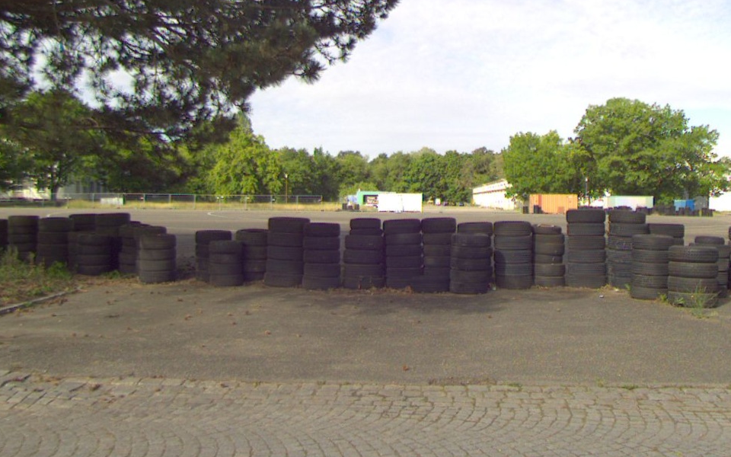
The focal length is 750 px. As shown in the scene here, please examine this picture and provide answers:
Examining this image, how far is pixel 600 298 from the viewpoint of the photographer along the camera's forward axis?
10.4 metres

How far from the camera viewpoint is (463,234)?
12.0 metres

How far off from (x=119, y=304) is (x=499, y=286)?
5571 mm

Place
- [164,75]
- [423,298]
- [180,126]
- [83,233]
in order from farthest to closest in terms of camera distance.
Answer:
[180,126], [83,233], [423,298], [164,75]

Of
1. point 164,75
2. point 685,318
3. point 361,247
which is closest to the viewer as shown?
point 685,318

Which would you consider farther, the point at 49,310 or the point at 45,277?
the point at 45,277

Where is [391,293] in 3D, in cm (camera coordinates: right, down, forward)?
(38, 88, 1072)

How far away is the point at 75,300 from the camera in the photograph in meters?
9.99

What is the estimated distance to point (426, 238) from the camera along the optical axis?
42.3 ft

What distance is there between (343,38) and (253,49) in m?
4.84

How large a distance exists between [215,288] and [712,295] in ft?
23.8

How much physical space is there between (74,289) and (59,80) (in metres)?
2.87

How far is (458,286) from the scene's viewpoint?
11720mm

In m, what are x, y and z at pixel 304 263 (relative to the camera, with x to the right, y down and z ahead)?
(-1.02, 0.56, 12.90)

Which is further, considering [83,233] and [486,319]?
[83,233]

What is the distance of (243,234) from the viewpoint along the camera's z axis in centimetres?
1342

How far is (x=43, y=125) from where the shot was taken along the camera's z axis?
36.5 feet

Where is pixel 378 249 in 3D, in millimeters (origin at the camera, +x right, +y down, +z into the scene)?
(258, 355, 13582)

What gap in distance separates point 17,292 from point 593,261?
8.83 metres

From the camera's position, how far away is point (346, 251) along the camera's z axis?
12.9 metres

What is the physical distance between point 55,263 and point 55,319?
15.2ft

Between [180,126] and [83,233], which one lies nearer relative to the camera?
[83,233]

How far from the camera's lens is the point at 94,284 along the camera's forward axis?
11.5m
